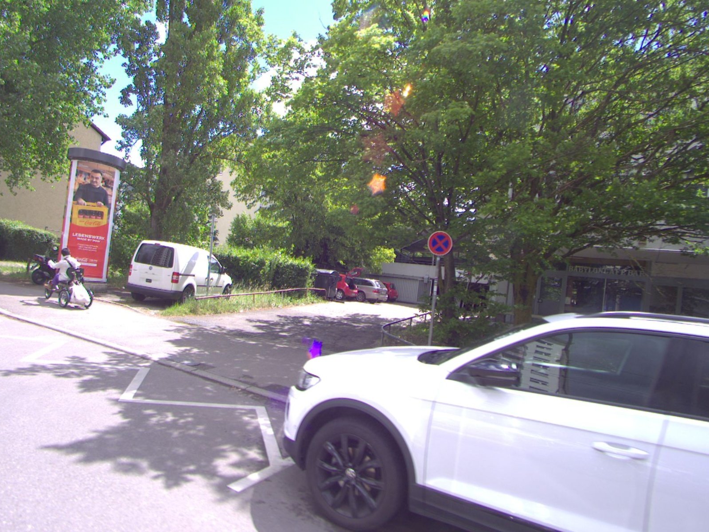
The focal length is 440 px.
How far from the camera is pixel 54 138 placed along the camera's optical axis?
18.7 meters

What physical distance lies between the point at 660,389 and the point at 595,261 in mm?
20063

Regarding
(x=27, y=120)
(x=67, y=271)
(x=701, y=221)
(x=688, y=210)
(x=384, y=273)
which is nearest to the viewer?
(x=688, y=210)

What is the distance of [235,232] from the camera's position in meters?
46.3

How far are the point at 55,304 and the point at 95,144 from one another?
29.1 meters

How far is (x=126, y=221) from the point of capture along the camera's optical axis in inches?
677

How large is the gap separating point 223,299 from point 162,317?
3.12 meters

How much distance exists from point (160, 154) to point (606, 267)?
750 inches

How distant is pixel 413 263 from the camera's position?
42.2m

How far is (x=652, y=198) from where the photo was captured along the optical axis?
27.1 feet

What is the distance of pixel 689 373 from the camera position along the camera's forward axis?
2.21 metres

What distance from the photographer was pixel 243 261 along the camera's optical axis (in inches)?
745

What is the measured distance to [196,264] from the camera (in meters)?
13.0

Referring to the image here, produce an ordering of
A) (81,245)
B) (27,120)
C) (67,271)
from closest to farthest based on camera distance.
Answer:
1. (67,271)
2. (81,245)
3. (27,120)

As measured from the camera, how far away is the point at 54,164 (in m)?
19.3

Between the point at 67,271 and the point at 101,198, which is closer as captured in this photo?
the point at 67,271

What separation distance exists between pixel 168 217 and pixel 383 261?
724 inches

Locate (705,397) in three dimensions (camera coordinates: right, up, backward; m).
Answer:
(1.59, -0.58, -2.08)

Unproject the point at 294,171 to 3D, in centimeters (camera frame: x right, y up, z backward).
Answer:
(-120, 179, -865)

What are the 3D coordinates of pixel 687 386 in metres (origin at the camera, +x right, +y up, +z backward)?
(1.55, -0.54, -2.12)

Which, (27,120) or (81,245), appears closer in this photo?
(81,245)

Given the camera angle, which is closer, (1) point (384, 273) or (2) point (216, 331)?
(2) point (216, 331)

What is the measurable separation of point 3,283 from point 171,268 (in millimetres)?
5508
